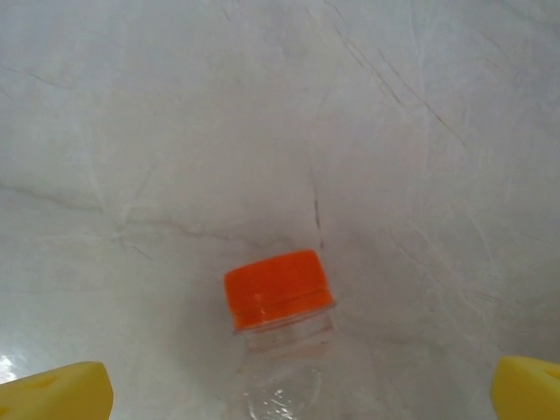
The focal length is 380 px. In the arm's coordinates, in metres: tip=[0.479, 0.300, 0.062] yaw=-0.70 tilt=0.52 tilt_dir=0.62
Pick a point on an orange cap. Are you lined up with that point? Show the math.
Orange cap: pixel (279, 288)
Where the gripper would land: (283, 344)
Gap right in the picture ≈ -0.004 m
Gap up in the picture ≈ 0.022 m
Picture right, in the arm's axes = (cos(yaw), sin(yaw)) = (cos(-0.70), sin(-0.70)) = (0.765, -0.644)
Picture up, in the arm's axes = (-sin(yaw), cos(yaw)) = (0.644, 0.765)
Move = gap right × picture right + gap up × picture up = -0.004 × (0.765, -0.644) + 0.022 × (0.644, 0.765) = (0.011, 0.019) m
New position = tip + move = (0.479, 0.300) + (0.011, 0.019) = (0.490, 0.319) m
Length of the move = √(0.011² + 0.019²) = 0.022 m
Lined up (within 0.02 m)? 0.022 ≥ 0.02, so no
